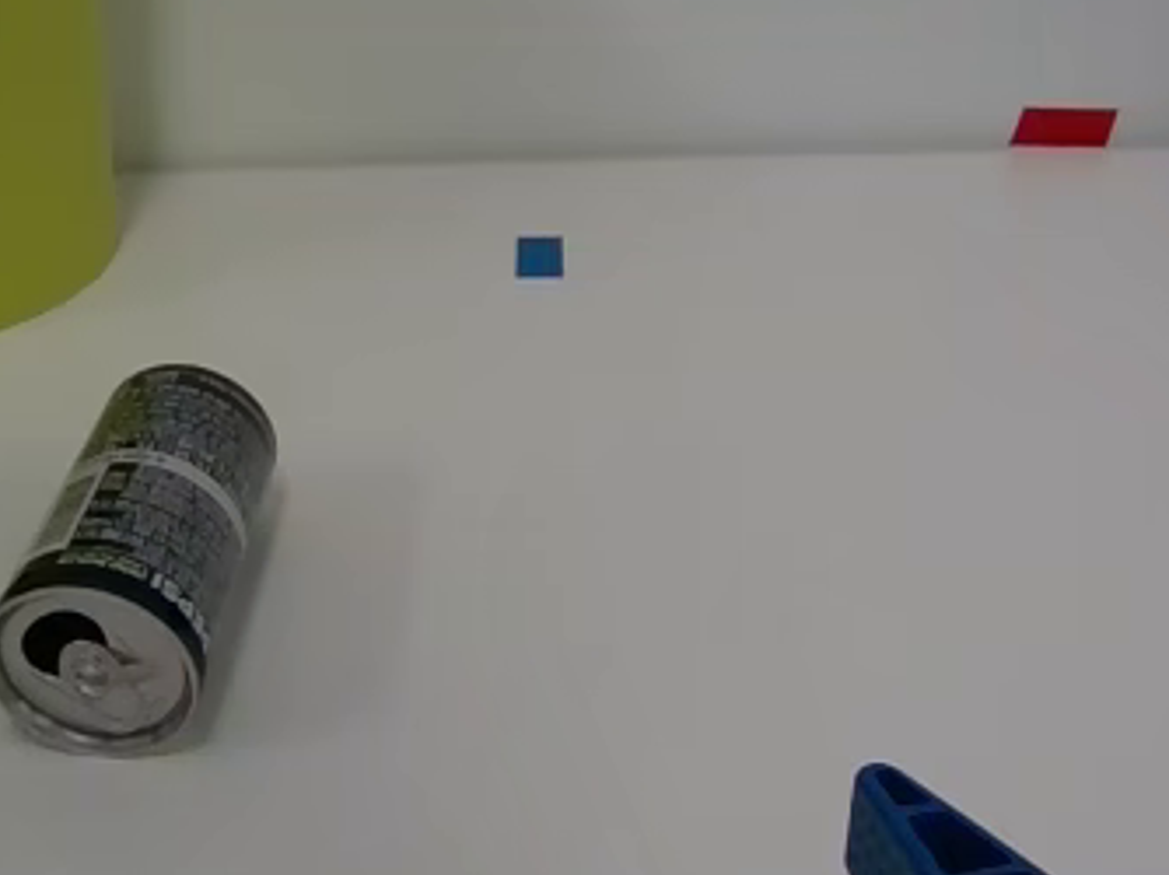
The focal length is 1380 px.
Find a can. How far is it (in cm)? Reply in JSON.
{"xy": [113, 617], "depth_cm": 31.8}
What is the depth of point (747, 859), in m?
0.304
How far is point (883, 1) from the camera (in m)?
0.614
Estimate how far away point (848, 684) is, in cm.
34.9
